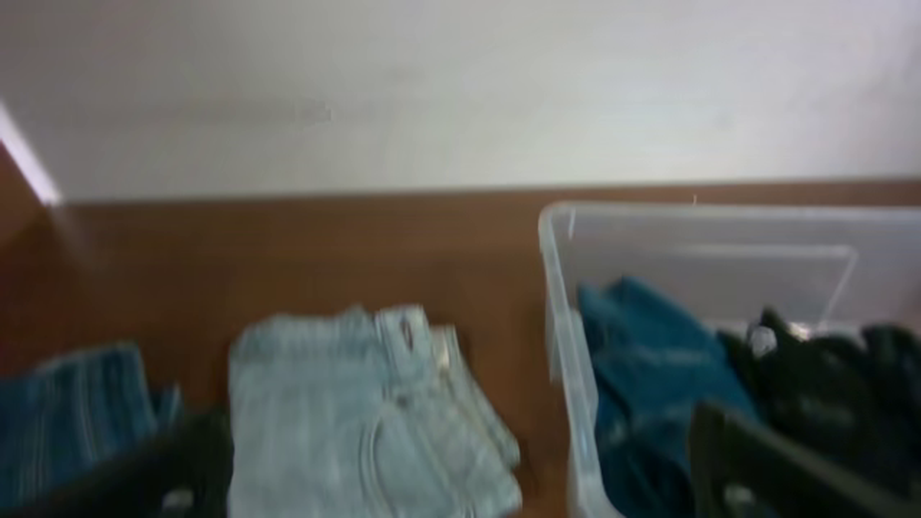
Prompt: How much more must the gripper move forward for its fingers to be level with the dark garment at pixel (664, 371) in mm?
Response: approximately 208 millimeters

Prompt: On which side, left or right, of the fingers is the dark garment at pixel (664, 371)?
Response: right

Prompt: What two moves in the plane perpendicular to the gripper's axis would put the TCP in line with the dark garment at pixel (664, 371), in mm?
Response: 153 millimeters right, 158 millimeters down

